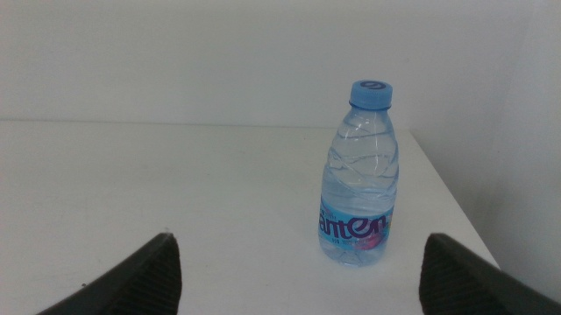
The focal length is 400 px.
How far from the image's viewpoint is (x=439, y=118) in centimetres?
65.6

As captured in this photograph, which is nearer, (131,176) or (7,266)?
(7,266)

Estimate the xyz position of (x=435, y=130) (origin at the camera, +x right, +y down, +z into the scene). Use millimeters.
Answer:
(260, -44, 667)

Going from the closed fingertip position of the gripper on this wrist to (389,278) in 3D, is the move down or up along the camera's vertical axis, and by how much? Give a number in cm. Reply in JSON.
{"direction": "down", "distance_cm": 8.1}

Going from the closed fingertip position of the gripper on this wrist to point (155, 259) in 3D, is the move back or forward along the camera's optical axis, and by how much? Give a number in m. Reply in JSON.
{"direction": "back", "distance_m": 0.021}

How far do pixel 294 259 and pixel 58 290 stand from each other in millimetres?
205

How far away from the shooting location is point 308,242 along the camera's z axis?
404mm

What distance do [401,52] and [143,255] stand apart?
1.898 feet

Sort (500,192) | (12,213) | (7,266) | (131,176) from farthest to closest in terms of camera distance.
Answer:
(500,192), (131,176), (12,213), (7,266)

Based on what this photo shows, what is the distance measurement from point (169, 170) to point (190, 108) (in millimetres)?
166

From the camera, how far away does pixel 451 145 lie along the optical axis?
0.681 metres

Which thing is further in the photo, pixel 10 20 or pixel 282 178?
pixel 10 20

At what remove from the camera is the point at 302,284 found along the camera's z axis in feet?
1.161

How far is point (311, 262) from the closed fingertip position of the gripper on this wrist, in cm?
27.1

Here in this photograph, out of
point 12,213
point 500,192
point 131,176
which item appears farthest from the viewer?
point 500,192

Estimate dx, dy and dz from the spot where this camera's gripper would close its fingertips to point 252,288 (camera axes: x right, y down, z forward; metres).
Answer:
(-0.031, 0.083, 0.228)

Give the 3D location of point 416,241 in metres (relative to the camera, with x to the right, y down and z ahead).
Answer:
(0.142, 0.088, 0.413)

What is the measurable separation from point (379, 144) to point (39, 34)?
545 mm

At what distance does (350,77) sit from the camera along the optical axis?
62.3 centimetres

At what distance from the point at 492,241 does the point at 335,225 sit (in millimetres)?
459

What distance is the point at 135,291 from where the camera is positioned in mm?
87

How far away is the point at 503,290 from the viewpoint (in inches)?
3.25

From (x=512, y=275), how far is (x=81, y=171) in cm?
63.4

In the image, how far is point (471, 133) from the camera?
26.33 inches

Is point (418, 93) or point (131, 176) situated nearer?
point (131, 176)

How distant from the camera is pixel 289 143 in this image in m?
0.608

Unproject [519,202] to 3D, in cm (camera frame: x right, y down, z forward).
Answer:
(35.7, 6.8, 59.5)
